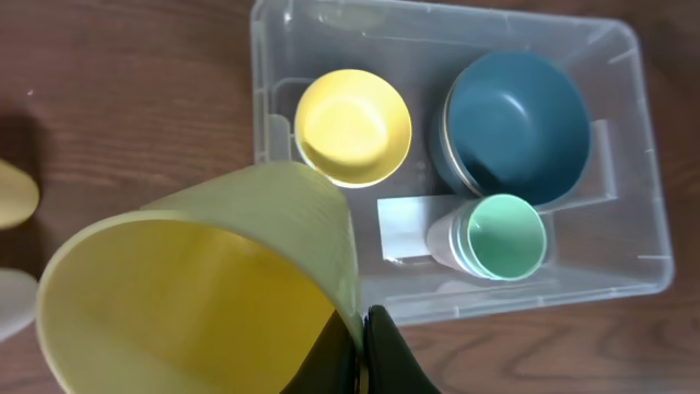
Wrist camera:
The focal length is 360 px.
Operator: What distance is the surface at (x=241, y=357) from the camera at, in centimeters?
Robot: 12.6 cm
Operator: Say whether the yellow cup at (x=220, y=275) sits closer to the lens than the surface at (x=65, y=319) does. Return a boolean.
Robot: false
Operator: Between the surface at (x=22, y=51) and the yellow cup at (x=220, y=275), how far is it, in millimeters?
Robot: 402 mm
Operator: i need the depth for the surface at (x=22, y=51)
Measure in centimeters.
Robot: 36.2 cm
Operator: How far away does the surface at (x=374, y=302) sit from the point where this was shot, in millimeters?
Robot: 408 mm
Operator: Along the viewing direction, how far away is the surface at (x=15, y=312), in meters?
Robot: 0.295 m
